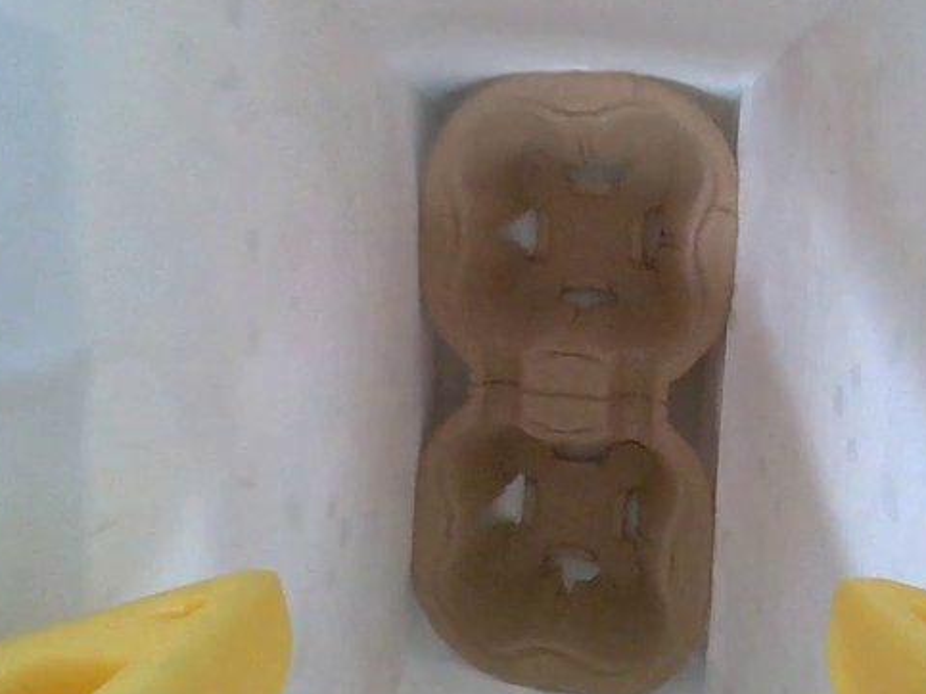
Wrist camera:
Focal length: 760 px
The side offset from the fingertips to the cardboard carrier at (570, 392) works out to 0.003 m right.
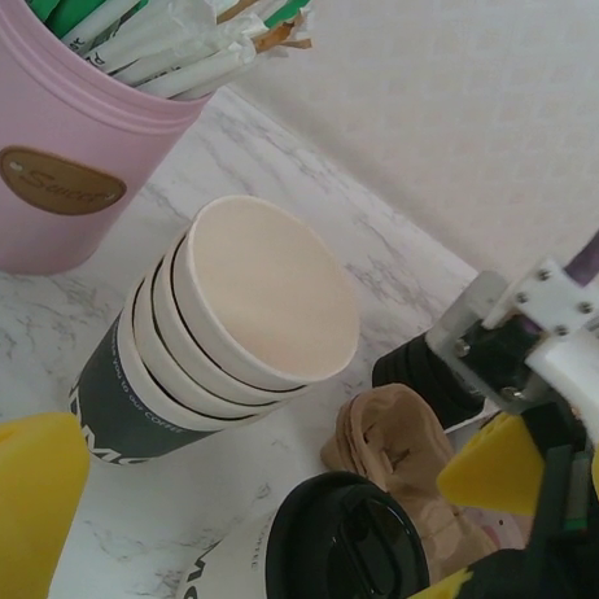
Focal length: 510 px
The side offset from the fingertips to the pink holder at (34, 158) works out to 0.144 m left.
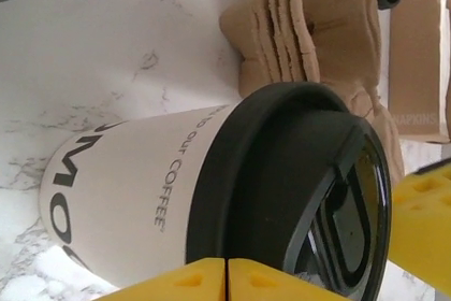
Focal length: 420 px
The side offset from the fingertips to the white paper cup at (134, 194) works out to 0.027 m left.
